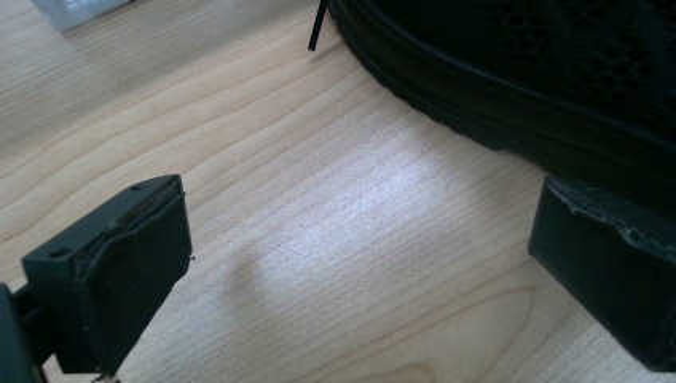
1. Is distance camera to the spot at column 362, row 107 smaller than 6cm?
No.
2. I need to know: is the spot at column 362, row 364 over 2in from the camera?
Yes.
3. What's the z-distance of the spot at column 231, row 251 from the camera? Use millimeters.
119mm.
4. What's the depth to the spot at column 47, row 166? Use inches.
5.4in.
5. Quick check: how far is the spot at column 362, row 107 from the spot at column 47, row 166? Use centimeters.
12.8cm.
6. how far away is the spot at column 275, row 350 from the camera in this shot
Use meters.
0.106m.
